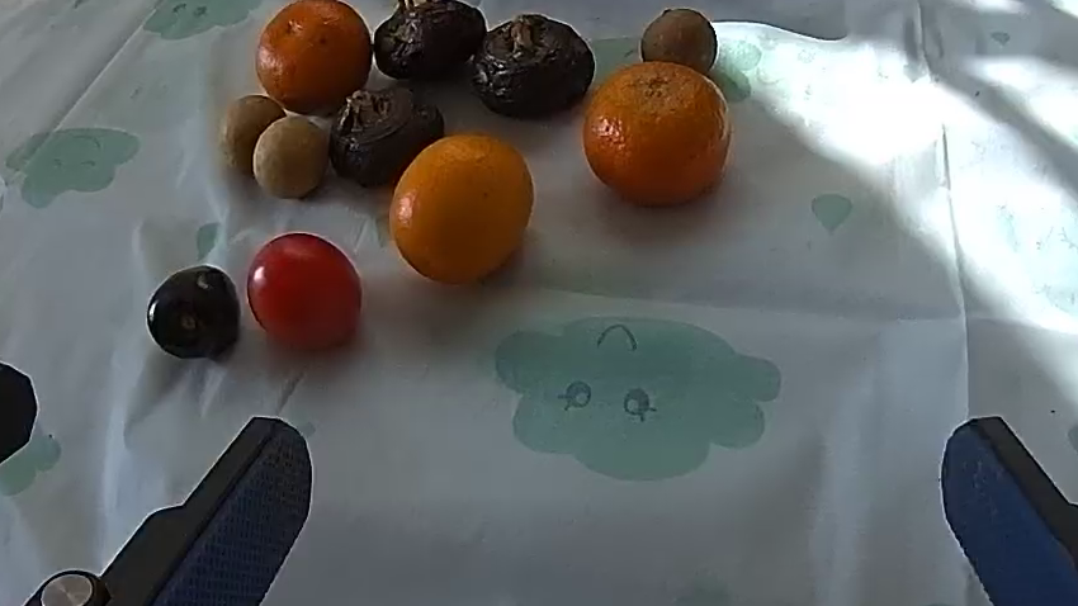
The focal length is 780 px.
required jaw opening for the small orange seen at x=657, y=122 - 4.0 cm
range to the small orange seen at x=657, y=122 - 20.8 cm
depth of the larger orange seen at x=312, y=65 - 23.5 cm
